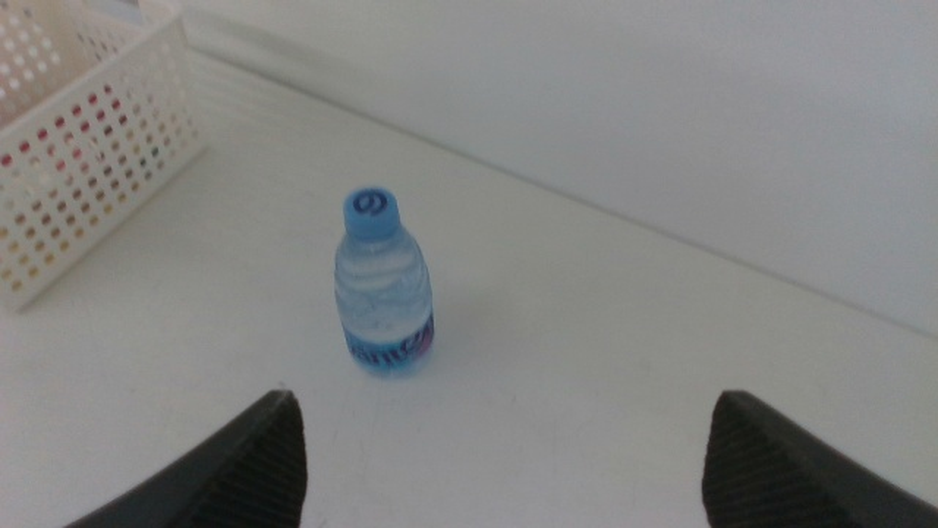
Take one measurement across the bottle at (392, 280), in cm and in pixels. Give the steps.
Real span ≈ 6.0 cm
Edge pixels: (336, 284), (428, 278)
Span in pixels = √((428 - 336)² + (284 - 278)²) = 92 px
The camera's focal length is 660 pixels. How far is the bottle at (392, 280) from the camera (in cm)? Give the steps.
Distance = focal length × real span / span in pixels = 660 × 6.0 / 92 = 43.0 cm
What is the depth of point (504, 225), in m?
0.595
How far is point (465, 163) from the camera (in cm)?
64.7
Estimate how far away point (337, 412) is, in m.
0.476
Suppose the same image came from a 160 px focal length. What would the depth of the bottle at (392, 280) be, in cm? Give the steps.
Distance = focal length × real span / span in pixels = 160 × 6.0 / 92 = 10.4 cm
